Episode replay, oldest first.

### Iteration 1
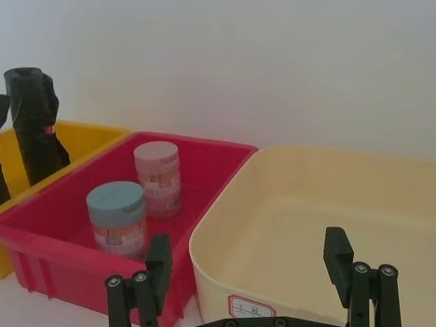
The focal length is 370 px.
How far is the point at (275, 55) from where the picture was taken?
0.465 metres
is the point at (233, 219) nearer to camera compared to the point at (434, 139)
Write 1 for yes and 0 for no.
1
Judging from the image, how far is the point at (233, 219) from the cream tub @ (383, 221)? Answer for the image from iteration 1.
0.182 metres

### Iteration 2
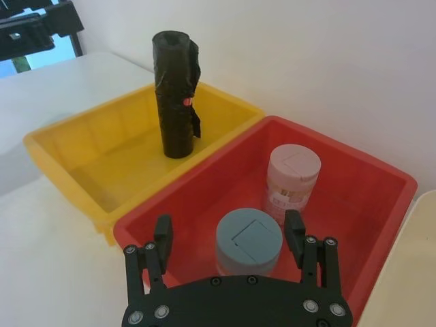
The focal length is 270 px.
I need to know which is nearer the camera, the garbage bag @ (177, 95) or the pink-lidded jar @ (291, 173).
The pink-lidded jar
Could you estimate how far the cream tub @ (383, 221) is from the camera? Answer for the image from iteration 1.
0.411 metres
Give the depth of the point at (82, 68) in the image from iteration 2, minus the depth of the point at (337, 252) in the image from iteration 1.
0.409 metres
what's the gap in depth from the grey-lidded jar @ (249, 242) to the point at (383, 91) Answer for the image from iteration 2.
0.118 metres
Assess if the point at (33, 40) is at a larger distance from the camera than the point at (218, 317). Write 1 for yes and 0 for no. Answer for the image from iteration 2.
1
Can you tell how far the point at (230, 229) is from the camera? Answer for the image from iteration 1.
0.357 metres
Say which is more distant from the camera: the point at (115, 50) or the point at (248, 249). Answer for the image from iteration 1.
The point at (115, 50)
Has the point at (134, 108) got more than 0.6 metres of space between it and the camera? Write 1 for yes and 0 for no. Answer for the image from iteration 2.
0
